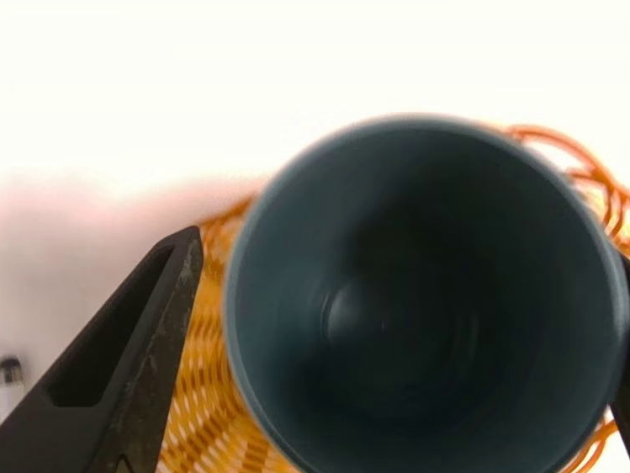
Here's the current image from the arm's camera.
Operator: Which one is more distant from the lens: the spot at [108, 44] or the basket seen at [199, 421]? Reply in plain English.
Robot: Of the spot at [108, 44] and the basket seen at [199, 421], the one sitting further away is the spot at [108, 44].
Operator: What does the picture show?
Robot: A dark, hollow, round cup-like object is seen close up above an orange woven basket on a pale surface.
Operator: distance camera the spot at [43, 106]
Reply in plain English.
Robot: The spot at [43, 106] sits 24.3 centimeters from the camera.
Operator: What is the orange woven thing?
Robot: A wicker-style basket
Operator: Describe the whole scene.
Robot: A dark blue-grey, round, hollow object like a cup fills much of the view, with its open end facing the camera. Behind it is an orange woven basket on a bright, whitish surface. Black gripper parts show at the left and right edges, and a small pale object with a dark tip is at the far left.
